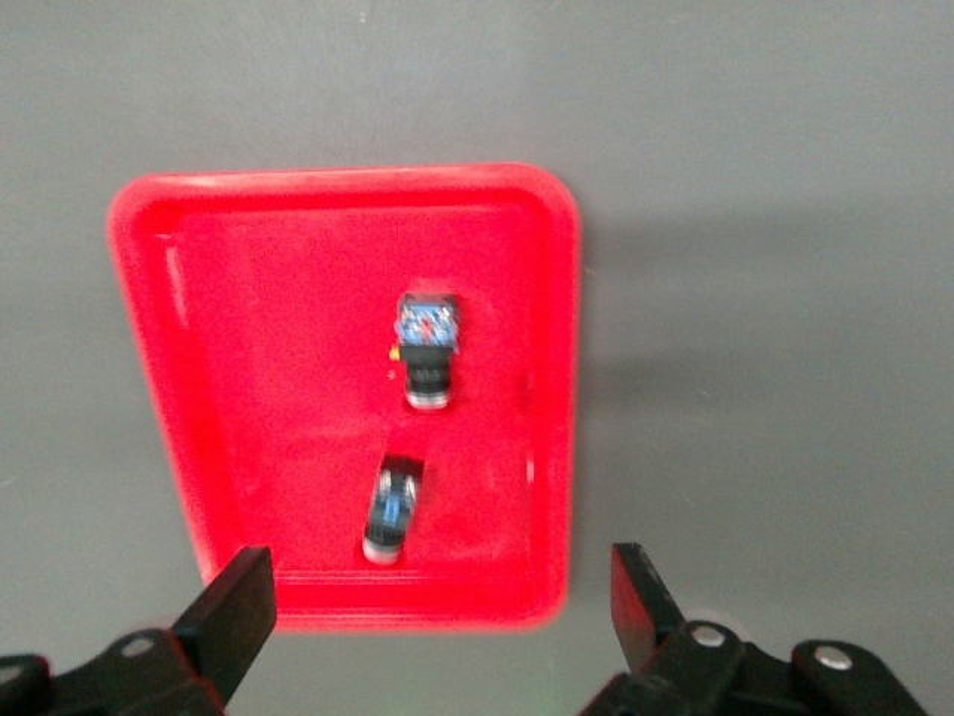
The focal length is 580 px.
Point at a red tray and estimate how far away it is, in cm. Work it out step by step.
Location: (266, 282)
Edges: (157, 407), (572, 393)
Span in the image = sqrt((572 - 157)**2 + (407 - 393)**2) = 415 px
Actual span ~ 26.0 cm
Distance from the camera = focal length * actual span / span in the image = 580 * 26.0 / 415 = 36.3 cm
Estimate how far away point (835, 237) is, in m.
0.336
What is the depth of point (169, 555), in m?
0.438
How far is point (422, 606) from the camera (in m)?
0.433
